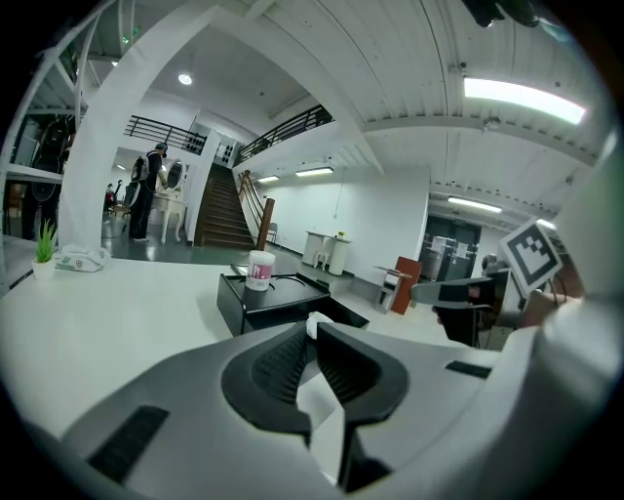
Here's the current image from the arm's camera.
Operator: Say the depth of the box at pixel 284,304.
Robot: 28 cm, roughly.
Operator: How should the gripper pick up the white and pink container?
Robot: Grip its sides gently, keeping it upright.
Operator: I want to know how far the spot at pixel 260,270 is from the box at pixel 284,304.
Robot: Roughly 8 cm.
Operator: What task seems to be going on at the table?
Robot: Handling a small white object with a gripper.
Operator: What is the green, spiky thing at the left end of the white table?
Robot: It is a small potted plant in a white pot.
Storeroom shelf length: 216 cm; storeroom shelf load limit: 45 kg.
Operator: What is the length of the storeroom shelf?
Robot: The storeroom shelf is 216 cm long.
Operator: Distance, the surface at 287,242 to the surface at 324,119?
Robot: Roughly 344 cm in a straight line.
